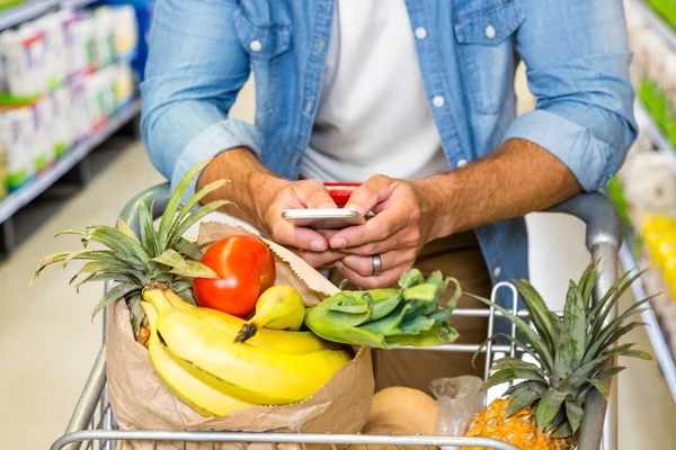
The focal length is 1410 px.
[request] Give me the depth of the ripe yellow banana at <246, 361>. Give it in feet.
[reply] I'd say 5.0ft.
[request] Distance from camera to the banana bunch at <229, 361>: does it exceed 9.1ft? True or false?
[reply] false
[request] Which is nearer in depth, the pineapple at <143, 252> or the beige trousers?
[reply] Looks like the pineapple.
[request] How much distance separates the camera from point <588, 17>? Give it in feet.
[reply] It's about 7.6ft away.
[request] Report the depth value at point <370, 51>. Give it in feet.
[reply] It's 8.2ft away.
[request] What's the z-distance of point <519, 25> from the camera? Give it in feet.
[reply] 7.9ft or so.
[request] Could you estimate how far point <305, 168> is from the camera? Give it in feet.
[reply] About 8.6ft.
